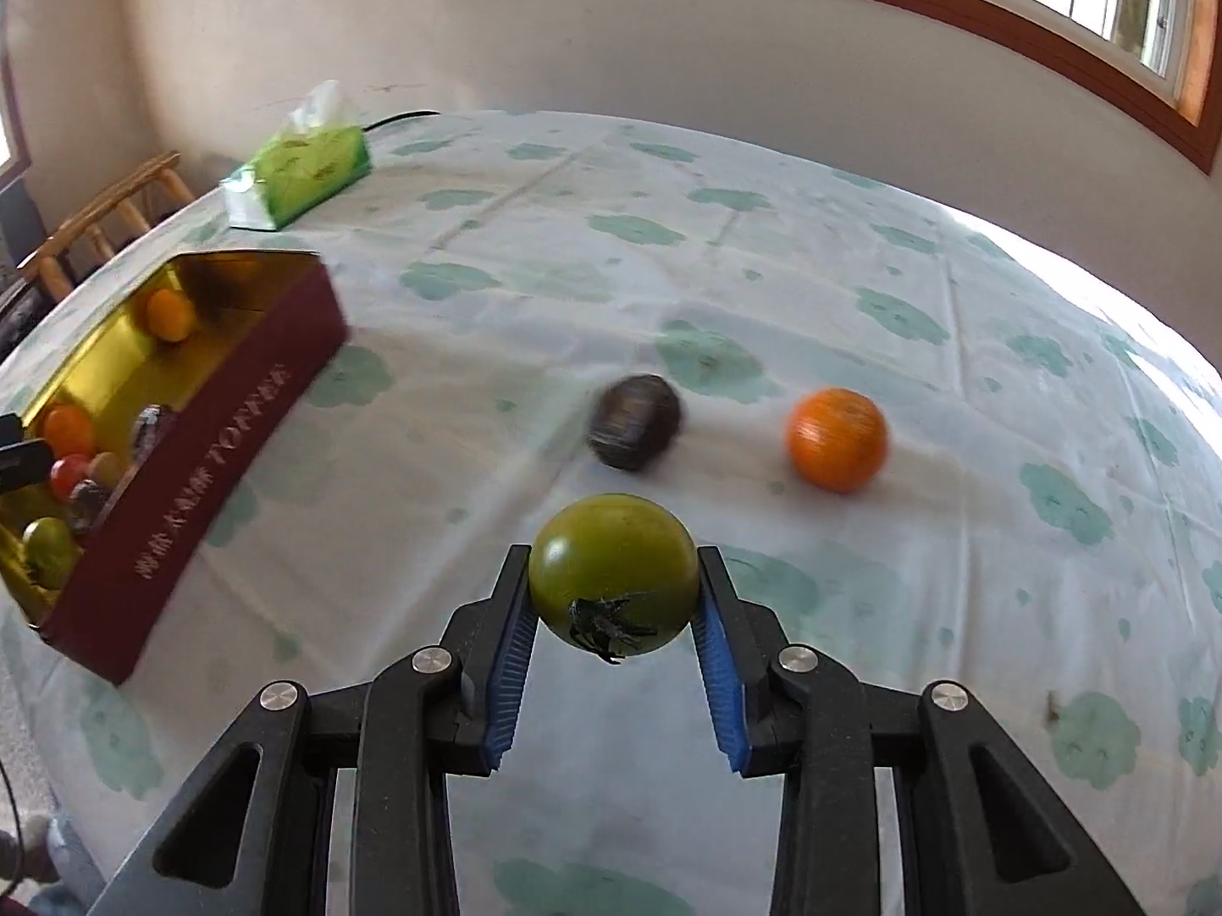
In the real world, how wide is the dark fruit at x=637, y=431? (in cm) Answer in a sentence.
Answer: A gripper closing on the dark fruit at x=637, y=431 needs an opening of about 3.8 centimeters.
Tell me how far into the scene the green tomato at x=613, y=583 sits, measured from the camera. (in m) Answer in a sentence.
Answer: The green tomato at x=613, y=583 has a depth from the camera of 0.095 meters.
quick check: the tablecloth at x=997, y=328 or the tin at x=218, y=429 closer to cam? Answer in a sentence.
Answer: Between the tablecloth at x=997, y=328 and the tin at x=218, y=429, the lens is nearest to the tin.
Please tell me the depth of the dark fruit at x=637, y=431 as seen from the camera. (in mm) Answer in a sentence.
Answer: Along the camera's viewing axis, the dark fruit at x=637, y=431 is 186 millimeters out.
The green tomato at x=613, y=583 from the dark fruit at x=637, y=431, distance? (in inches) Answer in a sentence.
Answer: Measured in 3D, the distance from the green tomato at x=613, y=583 to the dark fruit at x=637, y=431 is 3.8 inches.
